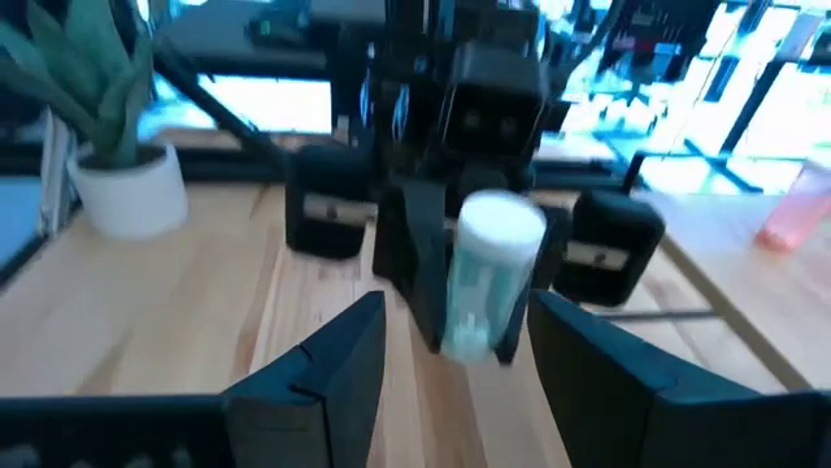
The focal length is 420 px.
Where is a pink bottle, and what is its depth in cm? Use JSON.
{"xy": [803, 207], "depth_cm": 26.9}
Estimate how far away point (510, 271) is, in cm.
12.4
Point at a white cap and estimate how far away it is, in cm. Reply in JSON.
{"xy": [500, 228], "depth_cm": 12.3}
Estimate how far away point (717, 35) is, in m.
2.35
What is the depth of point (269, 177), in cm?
55.0
